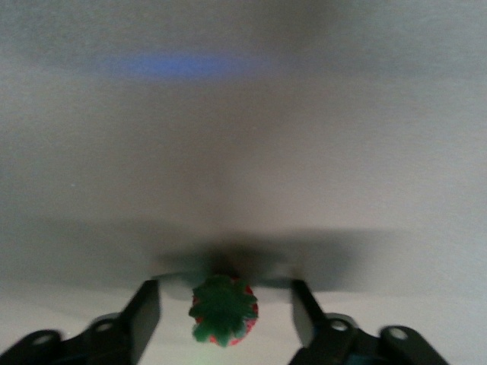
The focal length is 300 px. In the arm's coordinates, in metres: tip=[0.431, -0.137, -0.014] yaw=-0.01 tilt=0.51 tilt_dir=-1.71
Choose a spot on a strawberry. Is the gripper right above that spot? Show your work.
Strawberry: at (224, 309)
Spot straight below the gripper: (226, 290)
Offset right in the image ≈ 0.003 m
Offset up in the image ≈ 0.024 m, ignoring height (the point only appears below the landing spot because of the viewpoint)
Image right, in the arm's axes = (cos(yaw), sin(yaw)) = (cos(-0.01), sin(-0.01)) = (1.000, -0.010)
Image up, in the arm's axes = (-sin(yaw), cos(yaw)) = (0.010, 1.000)
Move = offset right * image right + offset up * image up = 0.003 * (1.000, -0.010) + 0.024 * (0.010, 1.000) = (0.003, 0.024) m
New position = tip + move = (0.431, -0.137) + (0.003, 0.024) = (0.434, -0.113) m
Distance to move = sqrt(0.003^2 + 0.024^2) = 0.024 m
Lined up (within 0.02 m)? 0.024 >= 0.02, so no
